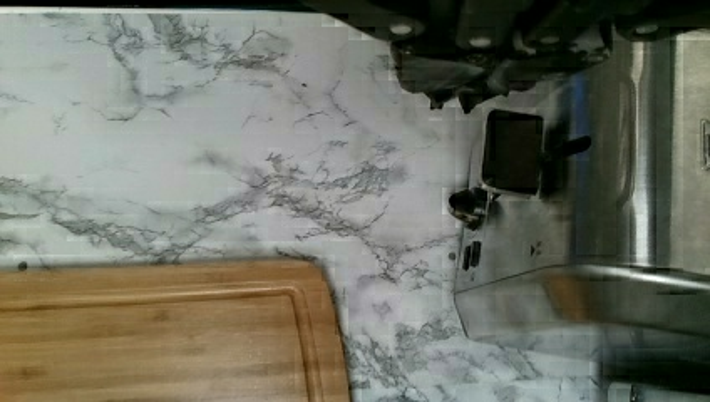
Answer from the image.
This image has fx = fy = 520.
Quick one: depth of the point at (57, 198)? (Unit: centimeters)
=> Along the camera's viewing axis, the point at (57, 198) is 35.9 centimeters out.
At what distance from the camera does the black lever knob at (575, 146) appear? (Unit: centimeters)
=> The black lever knob at (575, 146) lies at roughly 22.5 centimeters from the camera.
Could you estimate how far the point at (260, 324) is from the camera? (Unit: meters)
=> Relative to the camera, the point at (260, 324) sits at a depth of 0.332 meters.
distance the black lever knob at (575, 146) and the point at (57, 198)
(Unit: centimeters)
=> A string stretched from the black lever knob at (575, 146) to the point at (57, 198) would measure 33.2 centimeters.
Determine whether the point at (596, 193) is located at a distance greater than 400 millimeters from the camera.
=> No.
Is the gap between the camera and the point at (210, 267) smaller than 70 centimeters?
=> Yes.
